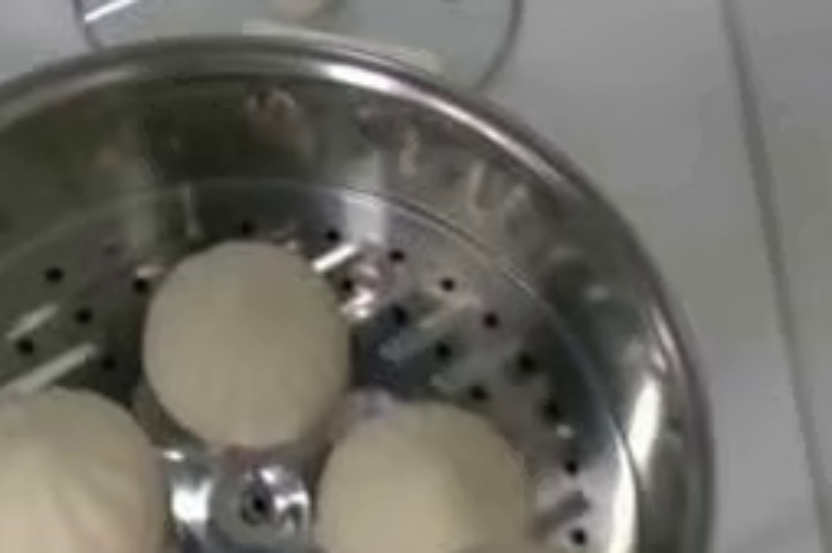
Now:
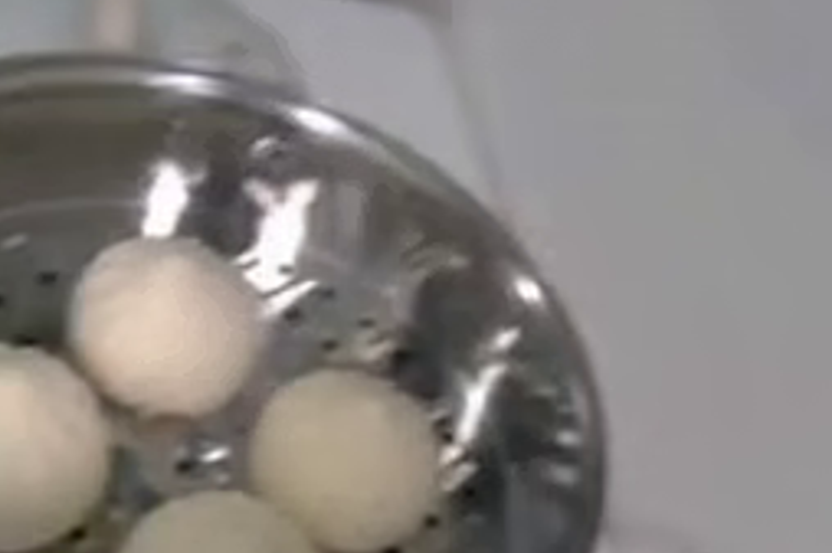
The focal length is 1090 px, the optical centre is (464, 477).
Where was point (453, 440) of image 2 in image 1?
[575, 466]
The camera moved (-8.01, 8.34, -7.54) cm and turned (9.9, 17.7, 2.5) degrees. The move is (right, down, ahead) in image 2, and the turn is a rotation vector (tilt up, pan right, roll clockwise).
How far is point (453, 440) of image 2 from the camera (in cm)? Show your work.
Match in image 1: (575, 466)
Lens distortion: small
Corrected for the turn = (575, 466) rotated by (-9.9, -17.7, -2.5) degrees = (237, 661)
Parallax in y = 661 - 440 = 221 px
Pixels from centre = 661 - 477 = 184 px
Depth = (focal length * move down - pixels from centre * move ahead) / parallax = (1090 * 8.34 - 184 * (-7.54)) / 221 = (9090.6 - (-1387.36)) / 221 = 10477.96 / 221 = 47.4 cm
